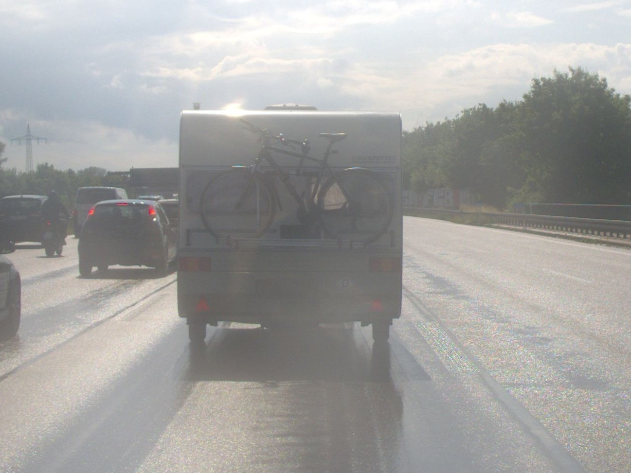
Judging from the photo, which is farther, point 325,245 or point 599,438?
point 325,245

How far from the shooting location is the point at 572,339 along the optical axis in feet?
58.7

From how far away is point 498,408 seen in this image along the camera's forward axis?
1237 centimetres

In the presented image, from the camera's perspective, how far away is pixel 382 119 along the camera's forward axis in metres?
15.8

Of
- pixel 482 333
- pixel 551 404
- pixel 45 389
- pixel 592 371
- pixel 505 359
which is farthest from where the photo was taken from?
pixel 482 333

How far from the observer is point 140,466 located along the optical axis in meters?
9.24

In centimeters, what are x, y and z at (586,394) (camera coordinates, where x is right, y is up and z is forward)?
(208, -120, 1281)

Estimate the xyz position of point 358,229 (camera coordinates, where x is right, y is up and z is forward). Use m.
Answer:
(0.40, 0.06, 15.57)

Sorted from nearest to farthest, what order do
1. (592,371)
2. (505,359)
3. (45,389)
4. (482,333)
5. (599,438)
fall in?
(599,438) < (45,389) < (592,371) < (505,359) < (482,333)

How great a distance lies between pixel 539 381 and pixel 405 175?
9.30ft

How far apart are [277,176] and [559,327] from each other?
17.2 feet

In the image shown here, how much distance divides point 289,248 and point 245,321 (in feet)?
3.60

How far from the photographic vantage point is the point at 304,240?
1550 centimetres

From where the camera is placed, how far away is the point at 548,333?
61.2ft

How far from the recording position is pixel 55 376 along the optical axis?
1391cm

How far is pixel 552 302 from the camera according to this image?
24.0 meters

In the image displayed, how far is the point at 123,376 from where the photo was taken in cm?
1406

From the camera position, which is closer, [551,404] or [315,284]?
[551,404]

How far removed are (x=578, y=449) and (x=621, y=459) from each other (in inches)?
17.9

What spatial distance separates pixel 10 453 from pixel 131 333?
28.7 feet

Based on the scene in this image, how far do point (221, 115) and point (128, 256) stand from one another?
16107 mm

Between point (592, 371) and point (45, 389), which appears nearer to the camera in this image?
point (45, 389)

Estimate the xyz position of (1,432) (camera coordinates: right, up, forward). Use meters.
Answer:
(-2.02, -1.26, 10.74)
